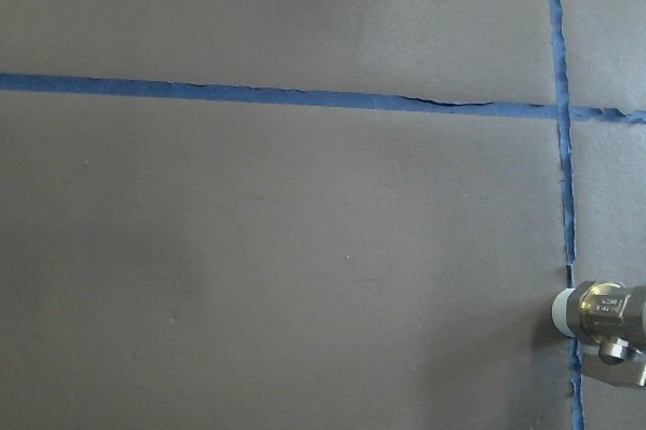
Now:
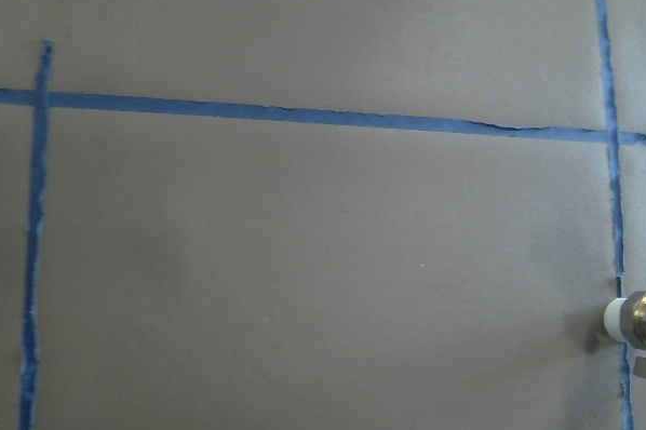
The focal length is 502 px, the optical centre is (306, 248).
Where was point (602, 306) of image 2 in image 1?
[550, 298]
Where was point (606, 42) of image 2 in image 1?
[557, 8]
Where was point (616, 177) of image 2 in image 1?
[567, 156]
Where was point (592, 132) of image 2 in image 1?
[541, 107]
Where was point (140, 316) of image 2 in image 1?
[29, 317]
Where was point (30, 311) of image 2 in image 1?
out of view
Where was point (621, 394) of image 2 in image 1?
[571, 394]
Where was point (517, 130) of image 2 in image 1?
[457, 106]
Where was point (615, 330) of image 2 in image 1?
[562, 324]
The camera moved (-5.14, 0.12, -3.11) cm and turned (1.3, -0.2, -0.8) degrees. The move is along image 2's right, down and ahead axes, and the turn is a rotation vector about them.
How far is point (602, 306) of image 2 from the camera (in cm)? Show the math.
In image 1: (550, 298)
Lens distortion: small
Without the rotation = (550, 298) rotated by (-1.3, 0.2, 0.8) degrees = (552, 313)
Disparity in x = 552 − 602 = -50 px
Pixels from centre = 552 − 306 = 246 px
Depth = (focal length × move right − pixels from centre × move ahead) / disparity = (502 × (-5.14) − 246 × (-3.11)) / (-50) = (-2580.28 − (-765.06)) / (-50) = -1815.22 / (-50) = 36.3 cm
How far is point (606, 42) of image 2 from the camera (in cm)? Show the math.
In image 1: (557, 8)
Lens distortion: small
Without the rotation = (557, 8) rotated by (-1.3, 0.2, 0.8) degrees = (560, 25)
Disparity in x = 560 − 606 = -46 px
Pixels from centre = 560 − 306 = 254 px
Depth = (focal length × move right − pixels from centre × move ahead) / disparity = (502 × (-5.14) − 254 × (-3.11)) / (-46) = (-2580.28 − (-789.94)) / (-46) = -1790.34 / (-46) = 38.9 cm
